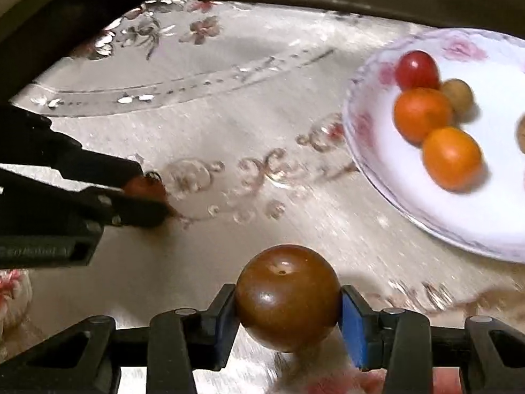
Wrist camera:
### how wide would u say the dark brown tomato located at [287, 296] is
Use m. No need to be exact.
Close to 0.04 m.

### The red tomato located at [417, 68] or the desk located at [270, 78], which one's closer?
The red tomato is in front.

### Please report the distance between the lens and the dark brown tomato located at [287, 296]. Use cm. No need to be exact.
Somewhere near 12 cm.

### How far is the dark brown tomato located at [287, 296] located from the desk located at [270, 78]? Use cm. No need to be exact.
roughly 22 cm

